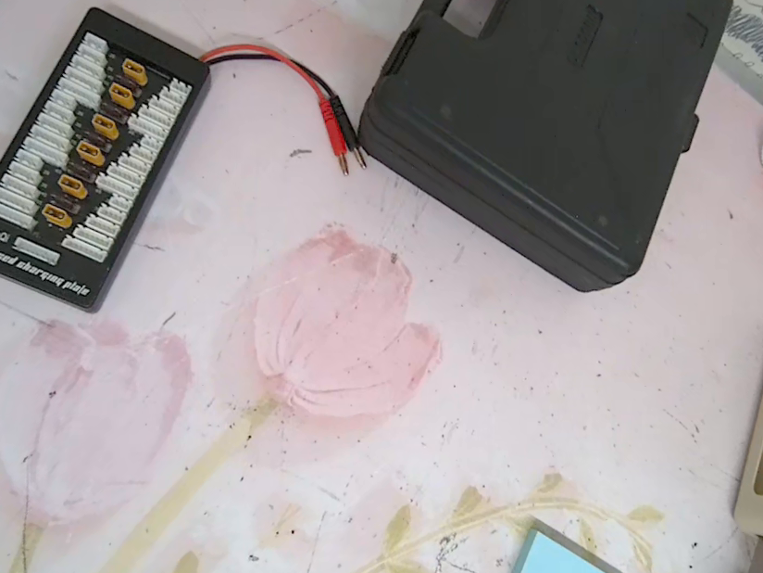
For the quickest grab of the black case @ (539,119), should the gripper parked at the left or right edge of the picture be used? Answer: right
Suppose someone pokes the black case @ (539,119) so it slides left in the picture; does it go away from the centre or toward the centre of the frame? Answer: toward the centre
